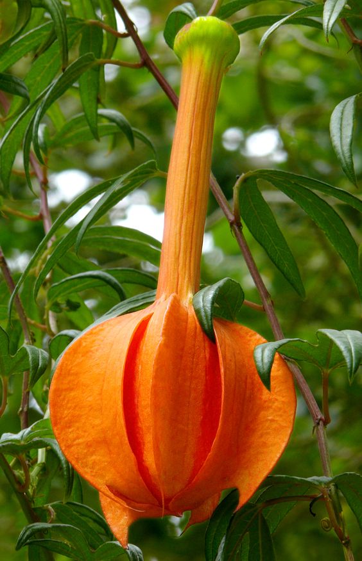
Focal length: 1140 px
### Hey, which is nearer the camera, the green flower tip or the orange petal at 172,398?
The orange petal.

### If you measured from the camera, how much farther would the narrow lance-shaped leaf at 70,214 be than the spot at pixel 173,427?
0.071 metres.

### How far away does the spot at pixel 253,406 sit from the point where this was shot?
0.304 metres.

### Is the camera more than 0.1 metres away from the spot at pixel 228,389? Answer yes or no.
Yes.

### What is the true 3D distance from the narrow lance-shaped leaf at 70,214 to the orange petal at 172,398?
0.094 metres.

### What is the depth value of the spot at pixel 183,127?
0.337 metres.

